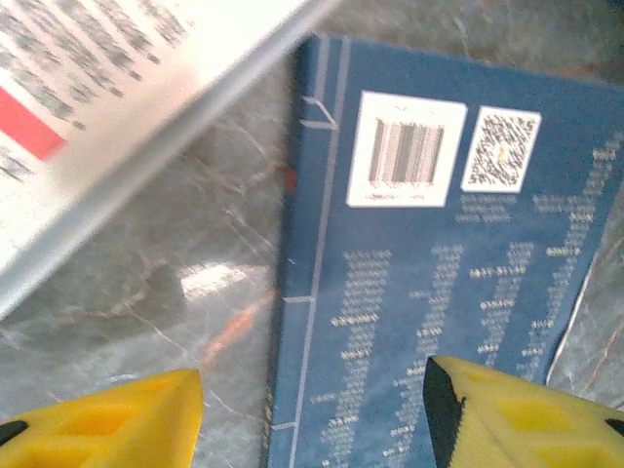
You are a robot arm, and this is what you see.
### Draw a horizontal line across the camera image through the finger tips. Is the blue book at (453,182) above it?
Yes.

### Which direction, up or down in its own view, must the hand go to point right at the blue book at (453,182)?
Up, in the image.

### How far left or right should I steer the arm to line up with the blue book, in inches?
1.7 in to the right.

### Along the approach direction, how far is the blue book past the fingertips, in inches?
Approx. 1.7 in.

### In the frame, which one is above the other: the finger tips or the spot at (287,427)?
In the frame, the finger tips are above the spot at (287,427).

